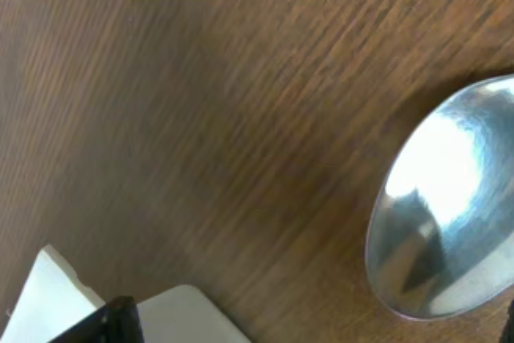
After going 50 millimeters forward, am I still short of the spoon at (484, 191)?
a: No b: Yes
a: No
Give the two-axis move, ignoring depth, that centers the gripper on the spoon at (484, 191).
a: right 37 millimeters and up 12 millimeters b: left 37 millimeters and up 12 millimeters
a: right 37 millimeters and up 12 millimeters
